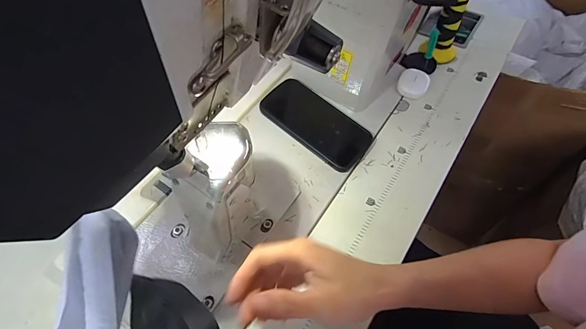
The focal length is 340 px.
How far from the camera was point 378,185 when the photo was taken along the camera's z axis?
1.548 ft

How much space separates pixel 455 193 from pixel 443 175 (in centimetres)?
53.4

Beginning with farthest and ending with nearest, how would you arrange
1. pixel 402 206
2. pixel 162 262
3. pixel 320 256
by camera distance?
pixel 402 206 → pixel 162 262 → pixel 320 256

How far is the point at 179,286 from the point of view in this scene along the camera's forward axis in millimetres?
296

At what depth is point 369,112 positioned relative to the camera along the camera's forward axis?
1.749 feet

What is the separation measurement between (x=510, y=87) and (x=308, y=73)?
0.421m

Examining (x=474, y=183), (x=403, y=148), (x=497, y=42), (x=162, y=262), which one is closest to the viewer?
(x=162, y=262)

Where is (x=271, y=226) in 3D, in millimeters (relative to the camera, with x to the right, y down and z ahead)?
(-27, 78, 428)

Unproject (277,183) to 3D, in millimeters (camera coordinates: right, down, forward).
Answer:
(-21, 26, 463)

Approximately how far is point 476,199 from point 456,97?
490 mm

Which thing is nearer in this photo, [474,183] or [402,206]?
[402,206]

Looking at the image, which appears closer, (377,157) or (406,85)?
(377,157)

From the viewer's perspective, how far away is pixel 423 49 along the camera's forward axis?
63.5 centimetres

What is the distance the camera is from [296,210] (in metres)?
0.450

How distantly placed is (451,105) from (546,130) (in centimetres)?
32.6

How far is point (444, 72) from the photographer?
581 millimetres

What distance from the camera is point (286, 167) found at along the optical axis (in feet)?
1.568

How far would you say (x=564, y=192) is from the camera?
701mm

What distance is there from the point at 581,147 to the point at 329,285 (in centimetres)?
73.6

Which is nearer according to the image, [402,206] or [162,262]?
[162,262]

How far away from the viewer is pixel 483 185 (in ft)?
2.952

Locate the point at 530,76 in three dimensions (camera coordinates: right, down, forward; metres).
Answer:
(0.601, -0.222, 0.862)

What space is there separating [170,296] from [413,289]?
0.666 feet
